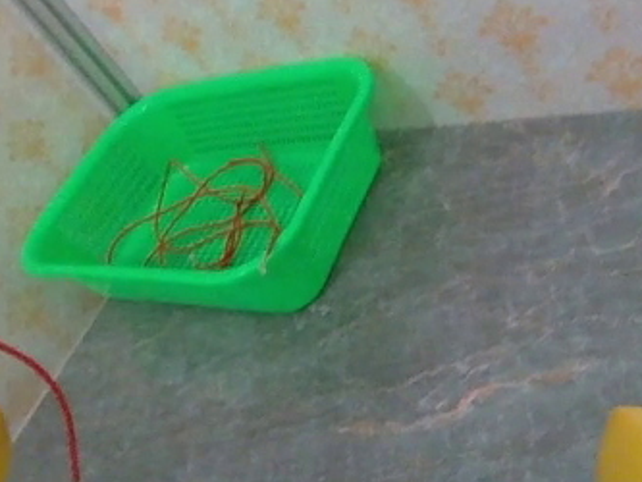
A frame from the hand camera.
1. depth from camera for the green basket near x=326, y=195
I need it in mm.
626 mm.
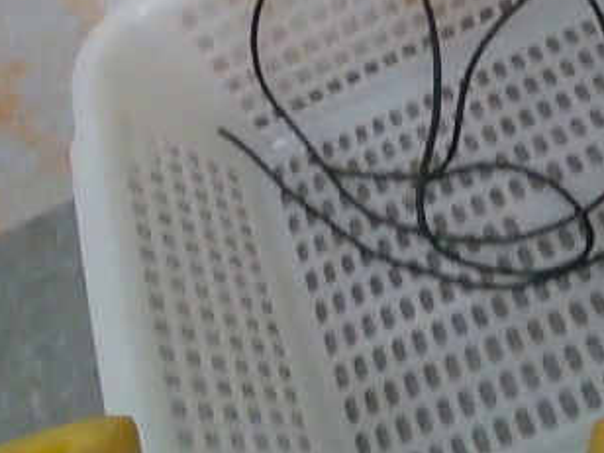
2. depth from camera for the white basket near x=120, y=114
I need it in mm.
330 mm.
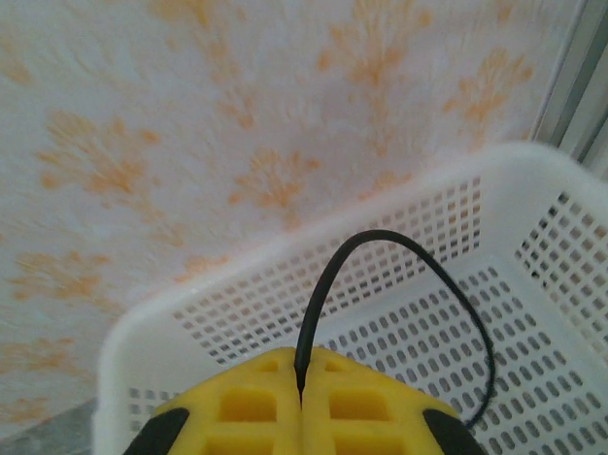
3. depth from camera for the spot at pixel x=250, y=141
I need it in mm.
201 mm.
